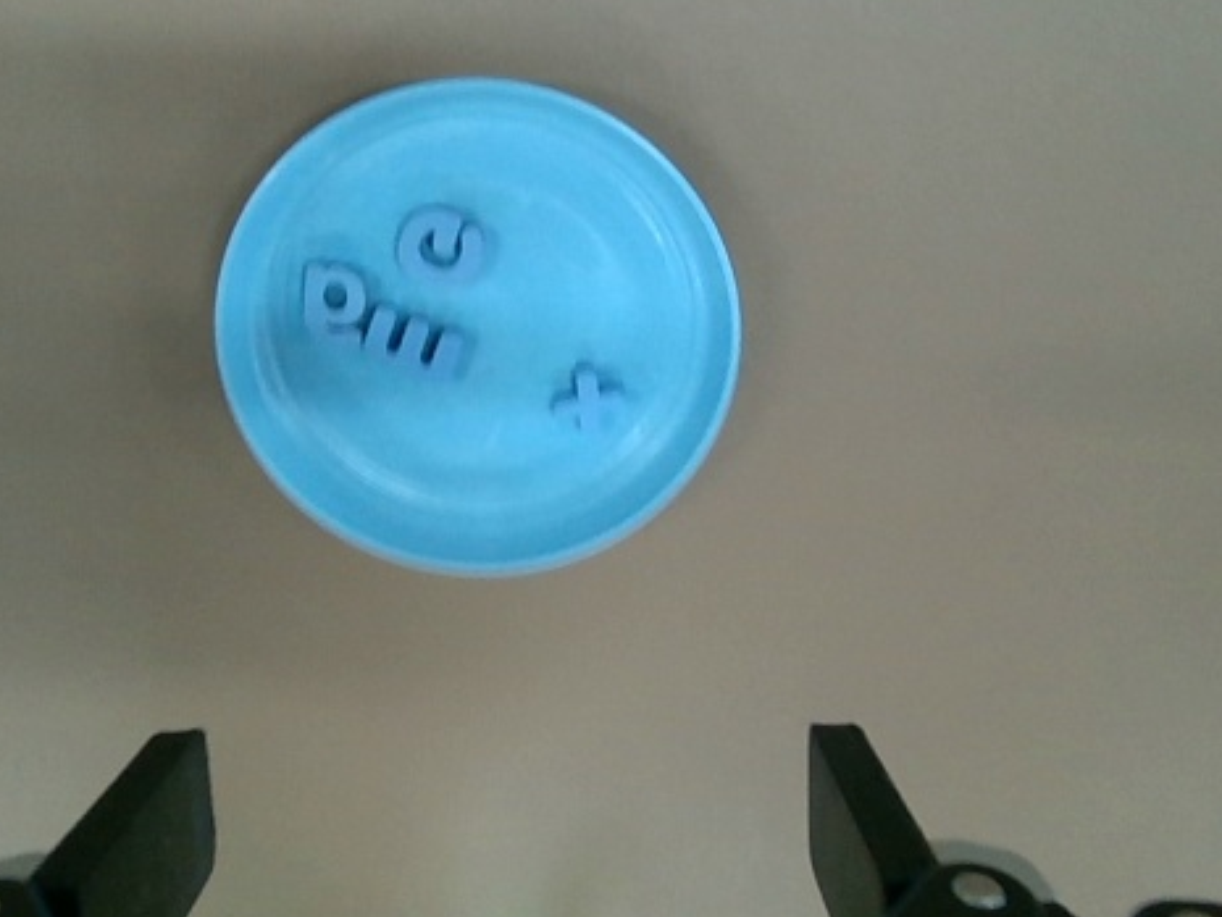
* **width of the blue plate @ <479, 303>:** 20cm
